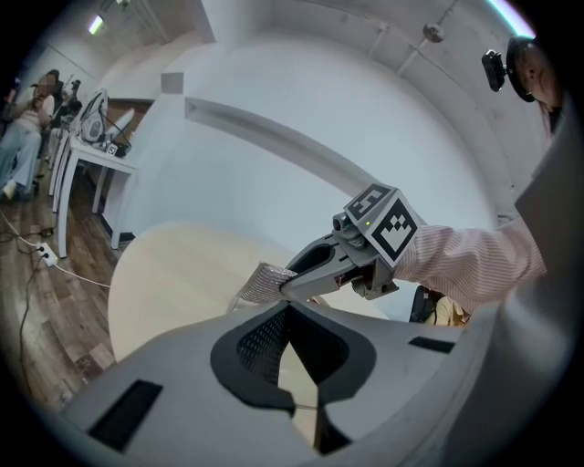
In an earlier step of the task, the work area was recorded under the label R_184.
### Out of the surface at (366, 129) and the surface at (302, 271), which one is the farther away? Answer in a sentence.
The surface at (366, 129) is more distant.

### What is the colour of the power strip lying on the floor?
White

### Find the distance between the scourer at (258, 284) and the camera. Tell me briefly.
Close to 7.0 inches.

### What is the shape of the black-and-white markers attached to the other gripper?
Square

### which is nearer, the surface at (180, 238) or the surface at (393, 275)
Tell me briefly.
The surface at (393, 275), it seems.

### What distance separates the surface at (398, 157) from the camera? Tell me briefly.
31.8 inches from the camera.

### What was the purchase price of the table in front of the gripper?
The price of the table cannot be determined from the photo.

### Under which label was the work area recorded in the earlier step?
The work area was recorded under the label R_184.

